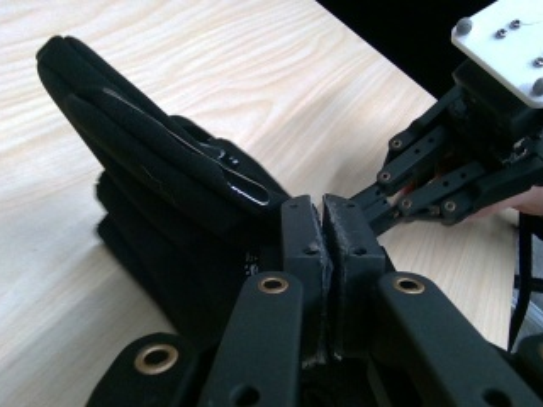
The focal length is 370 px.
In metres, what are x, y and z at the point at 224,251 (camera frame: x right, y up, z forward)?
(-0.016, -0.017, 0.132)

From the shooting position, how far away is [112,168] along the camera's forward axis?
0.13m

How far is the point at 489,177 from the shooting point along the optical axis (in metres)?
0.18

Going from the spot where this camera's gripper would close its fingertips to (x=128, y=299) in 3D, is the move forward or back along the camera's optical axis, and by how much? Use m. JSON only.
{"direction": "forward", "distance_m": 0.050}

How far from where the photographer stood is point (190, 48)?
0.922 feet

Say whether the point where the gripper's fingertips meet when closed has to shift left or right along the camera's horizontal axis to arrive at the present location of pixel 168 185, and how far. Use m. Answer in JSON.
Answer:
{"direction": "left", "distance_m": 0.045}

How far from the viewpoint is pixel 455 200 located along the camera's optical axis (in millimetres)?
190

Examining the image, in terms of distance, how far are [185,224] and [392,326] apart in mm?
87

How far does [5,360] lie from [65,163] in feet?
0.30

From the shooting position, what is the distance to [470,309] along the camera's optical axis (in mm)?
251

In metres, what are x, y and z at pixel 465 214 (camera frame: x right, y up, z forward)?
(0.102, -0.006, 0.189)

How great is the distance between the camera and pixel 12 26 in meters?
0.22

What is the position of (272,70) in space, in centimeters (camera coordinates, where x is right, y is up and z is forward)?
(0.1, 11.4, 31.3)

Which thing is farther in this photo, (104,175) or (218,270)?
(104,175)

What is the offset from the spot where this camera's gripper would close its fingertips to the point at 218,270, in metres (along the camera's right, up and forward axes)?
(-0.034, -0.018, 0.022)

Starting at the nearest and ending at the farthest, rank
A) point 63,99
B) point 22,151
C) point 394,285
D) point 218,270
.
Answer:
point 394,285, point 63,99, point 218,270, point 22,151

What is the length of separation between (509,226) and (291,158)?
231 millimetres

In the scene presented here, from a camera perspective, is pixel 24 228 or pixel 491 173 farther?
pixel 491 173

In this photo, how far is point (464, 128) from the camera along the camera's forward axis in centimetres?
19.8

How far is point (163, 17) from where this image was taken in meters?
0.29

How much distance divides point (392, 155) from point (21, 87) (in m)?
0.21

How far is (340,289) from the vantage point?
0.08 metres

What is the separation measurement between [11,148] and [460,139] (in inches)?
9.17

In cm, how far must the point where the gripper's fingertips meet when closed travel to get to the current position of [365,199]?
10.5

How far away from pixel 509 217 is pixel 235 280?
32.5cm

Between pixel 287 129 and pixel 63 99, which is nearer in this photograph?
pixel 63 99

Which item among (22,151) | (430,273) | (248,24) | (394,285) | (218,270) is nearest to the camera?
(394,285)
